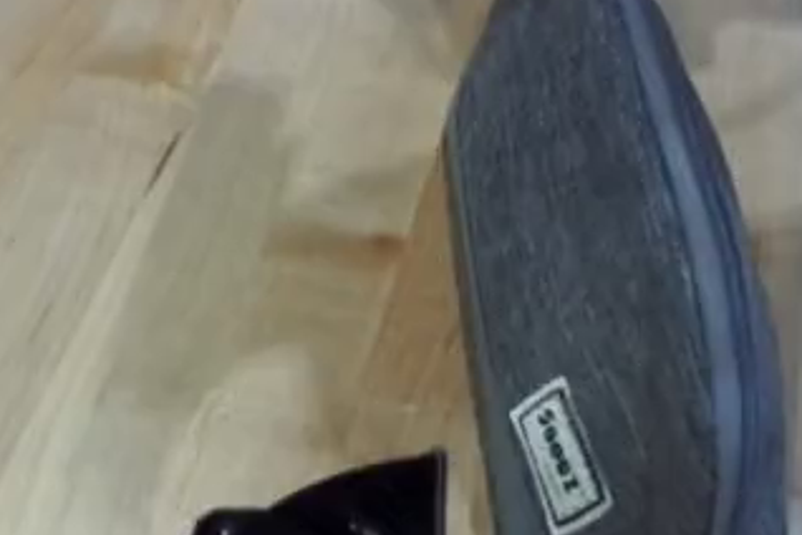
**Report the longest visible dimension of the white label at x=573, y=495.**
3.5 centimeters

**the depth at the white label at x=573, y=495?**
22.2 centimeters

